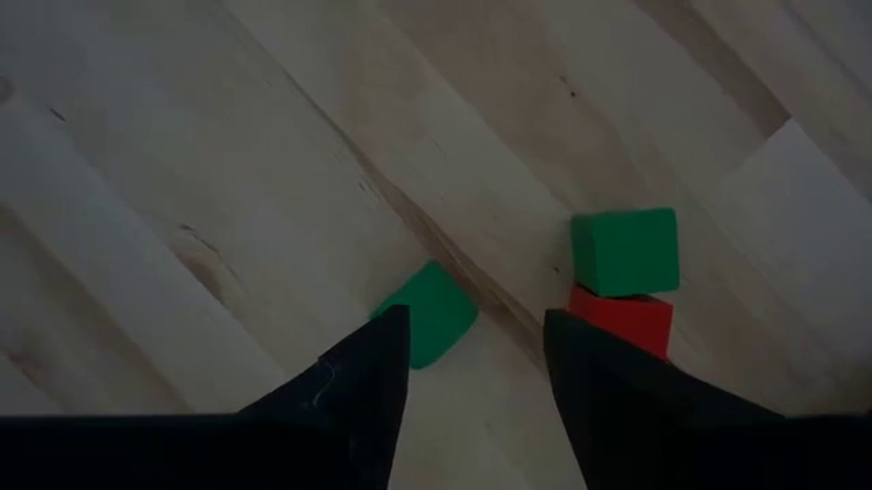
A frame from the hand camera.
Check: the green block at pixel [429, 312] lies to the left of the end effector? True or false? true
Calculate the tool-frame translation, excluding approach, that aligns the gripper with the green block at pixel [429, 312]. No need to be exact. left by 1 cm, down by 3 cm
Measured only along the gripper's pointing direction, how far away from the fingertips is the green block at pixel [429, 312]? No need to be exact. about 6 cm
